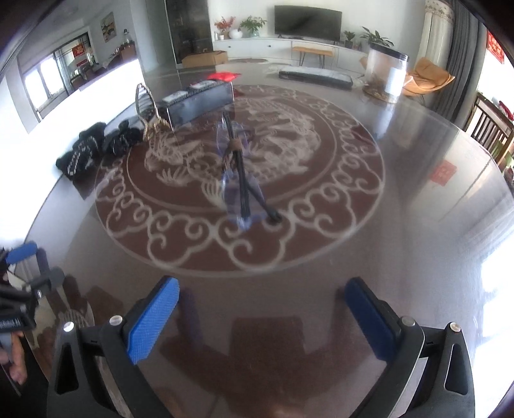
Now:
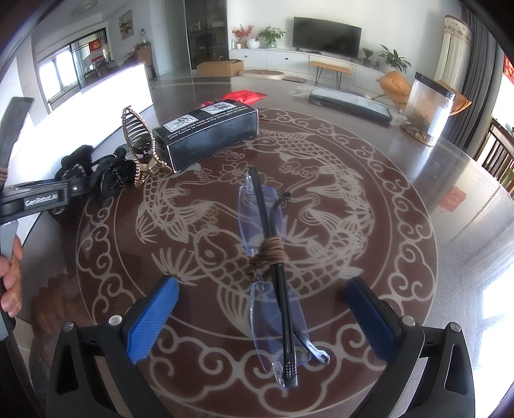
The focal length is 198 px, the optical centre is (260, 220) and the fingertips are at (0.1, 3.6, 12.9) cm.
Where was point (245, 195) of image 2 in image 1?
[221, 131]
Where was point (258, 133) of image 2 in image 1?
[233, 100]
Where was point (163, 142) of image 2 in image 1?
[163, 108]
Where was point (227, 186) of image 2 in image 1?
[210, 131]
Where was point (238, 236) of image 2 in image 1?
[217, 154]
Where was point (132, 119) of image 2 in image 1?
[142, 92]
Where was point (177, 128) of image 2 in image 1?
[173, 99]
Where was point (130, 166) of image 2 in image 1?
[134, 132]
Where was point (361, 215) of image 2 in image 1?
[308, 139]
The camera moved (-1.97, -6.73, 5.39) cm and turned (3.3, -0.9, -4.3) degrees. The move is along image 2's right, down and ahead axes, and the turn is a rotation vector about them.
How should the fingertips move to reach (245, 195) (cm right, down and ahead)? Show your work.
Same point in image 1: (221, 131)
Lens distortion: too large to triangulate
Estimated depth ≈ 15.6 cm
Right of the camera = (x − centre x) × depth / focal length = (245 − 260) × 15.6 / 198 = -1.2 cm
Down from the camera = (y − centre y) × depth / focal length = (195 − 220) × 15.6 / 198 = -2.0 cm
From the fingertips = (right, down, depth) − fingertips = (-1.2, -2.0, 15.6) − (0.1, 3.6, 12.9) = (-1.3, -5.6, 2.7) cm
Between the fingers? no
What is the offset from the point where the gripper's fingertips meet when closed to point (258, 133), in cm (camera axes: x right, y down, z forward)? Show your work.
Same point in image 1: (233, 100)
Lens distortion: too large to triangulate
Estimated depth ≈ 21.4 cm
Right of the camera ≈ -0.3 cm
Down from the camera ≈ -10.1 cm
From the fingertips = (right, down, depth) − fingertips = (-0.3, -10.1, 21.4) − (0.1, 3.6, 12.9) = (-0.4, -13.7, 8.5) cm
Between the fingers? no
